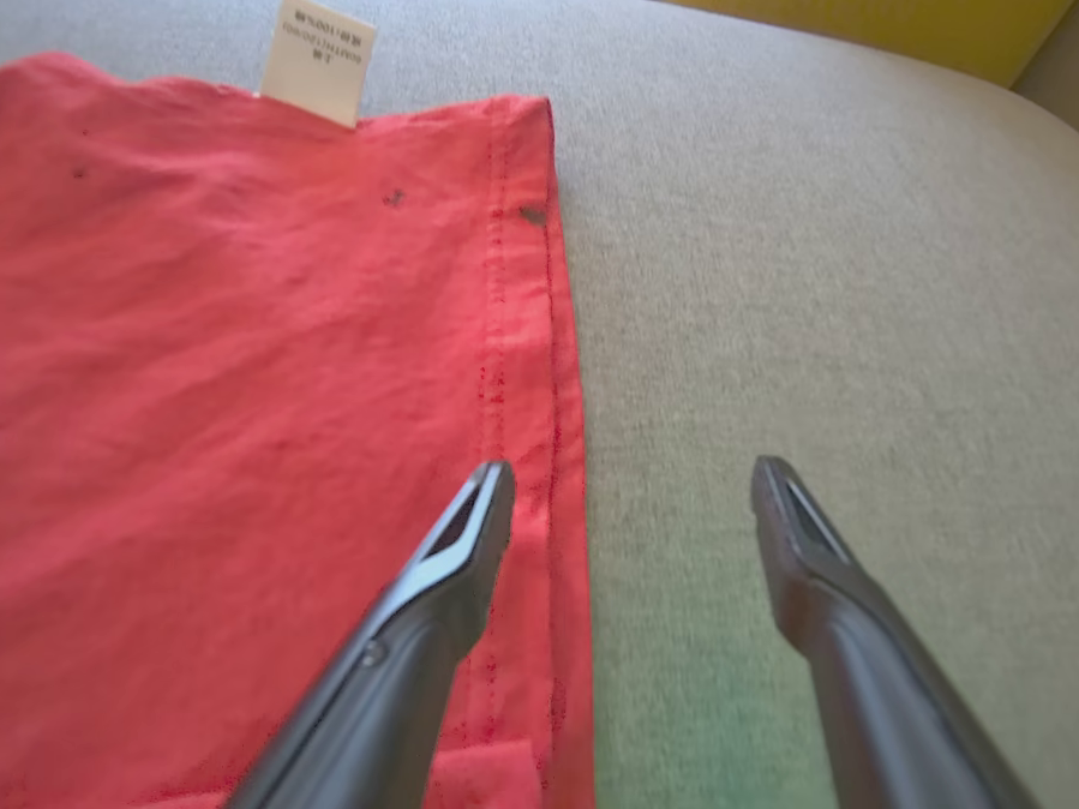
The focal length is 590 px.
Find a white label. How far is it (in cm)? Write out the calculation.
Location: (319, 59)
Opposite edges: (306, 110), (332, 11)
Size in pixels = √((332 − 306)² + (110 − 11)²) = 102 px
Actual size ≈ 2.8 cm
Depth = focal length × actual size ÷ size in pixels = 590 × 2.8 ÷ 102 = 16.2 cm
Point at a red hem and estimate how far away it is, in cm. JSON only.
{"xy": [525, 306], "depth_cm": 15.1}
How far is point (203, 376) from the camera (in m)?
0.122
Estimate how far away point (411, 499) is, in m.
0.122
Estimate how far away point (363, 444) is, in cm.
12.5
